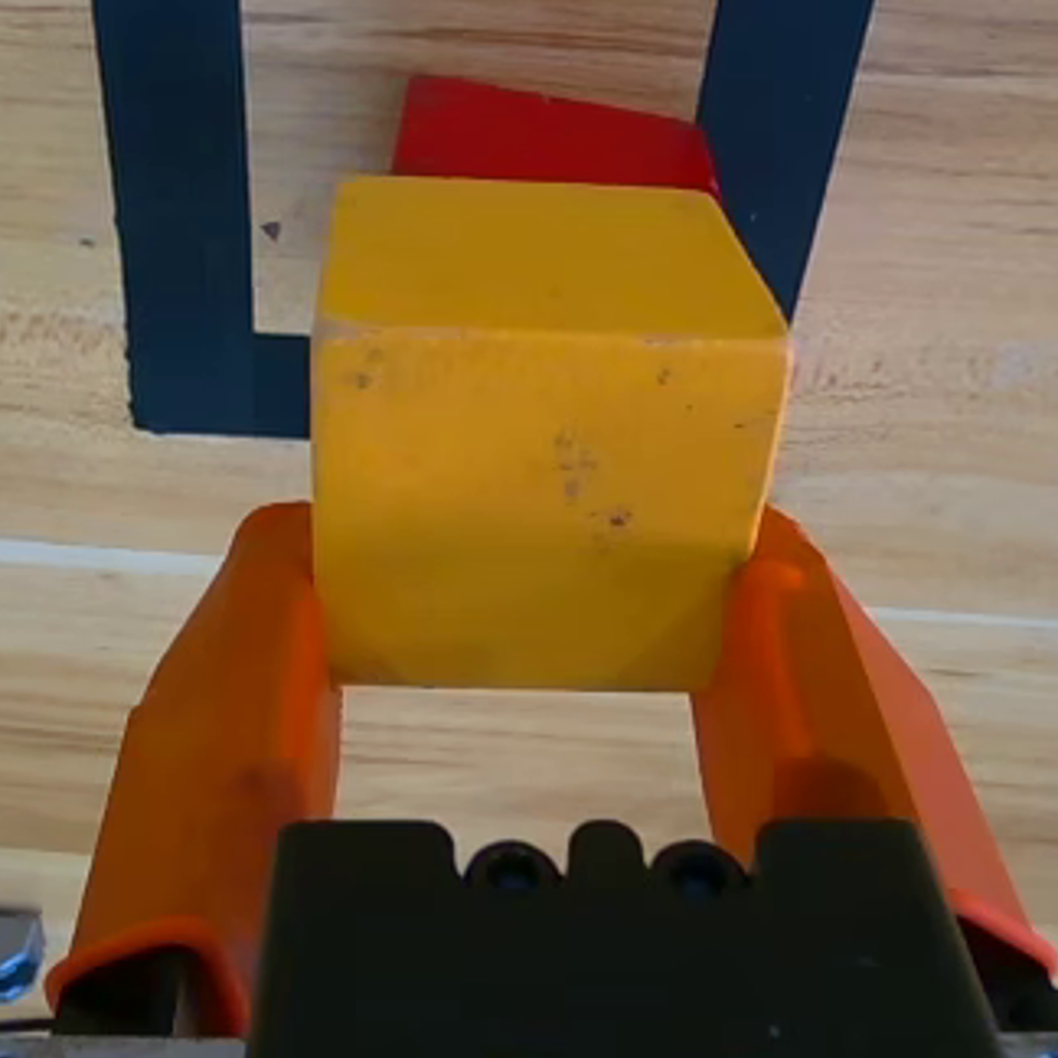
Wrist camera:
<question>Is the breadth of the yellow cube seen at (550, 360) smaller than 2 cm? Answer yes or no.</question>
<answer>No</answer>
